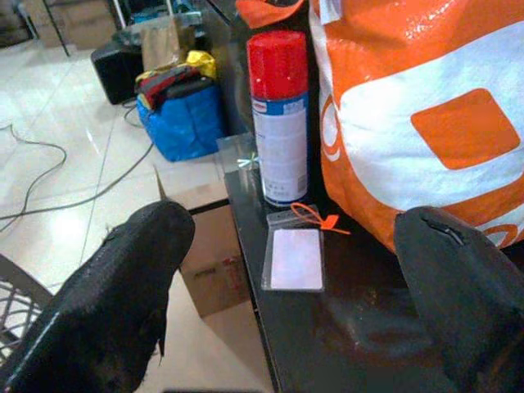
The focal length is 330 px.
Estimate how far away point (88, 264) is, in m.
0.067
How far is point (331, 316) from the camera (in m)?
0.309
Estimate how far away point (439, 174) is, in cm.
25.9
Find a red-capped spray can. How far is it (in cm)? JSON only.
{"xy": [277, 59], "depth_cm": 31.3}
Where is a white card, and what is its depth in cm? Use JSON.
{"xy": [297, 255], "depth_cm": 35.9}
